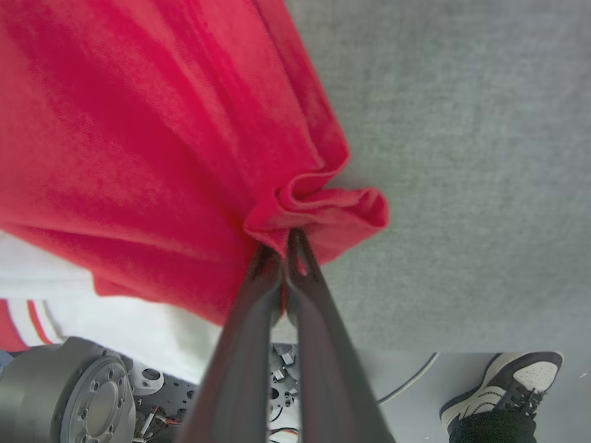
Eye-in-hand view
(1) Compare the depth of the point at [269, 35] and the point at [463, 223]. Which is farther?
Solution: point at [463, 223]
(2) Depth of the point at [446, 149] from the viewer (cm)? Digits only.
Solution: 9.1
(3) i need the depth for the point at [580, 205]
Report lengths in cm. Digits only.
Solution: 9.8
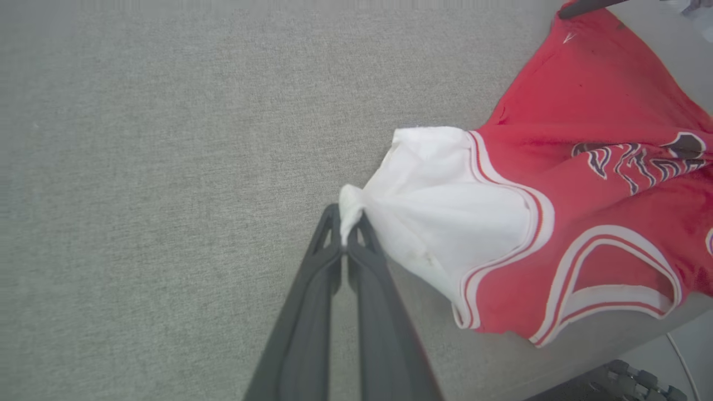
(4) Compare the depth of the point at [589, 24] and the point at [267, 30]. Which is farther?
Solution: point at [589, 24]
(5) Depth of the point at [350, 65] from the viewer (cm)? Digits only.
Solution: 23.6
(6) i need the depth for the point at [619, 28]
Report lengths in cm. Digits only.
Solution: 30.2
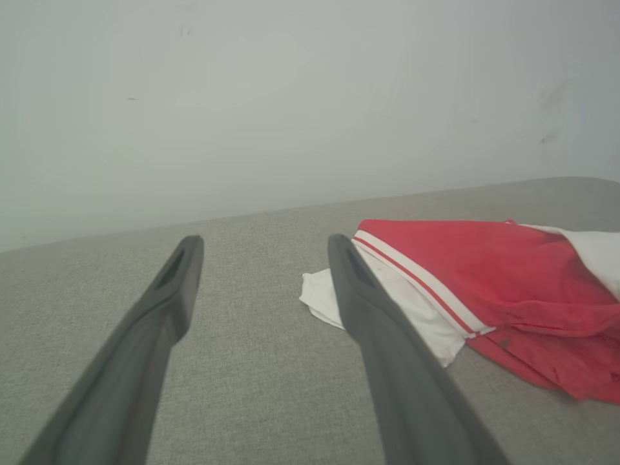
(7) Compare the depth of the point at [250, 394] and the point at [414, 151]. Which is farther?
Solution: point at [414, 151]
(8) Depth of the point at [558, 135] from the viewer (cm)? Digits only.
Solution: 74.4
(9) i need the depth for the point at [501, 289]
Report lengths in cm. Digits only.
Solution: 24.1
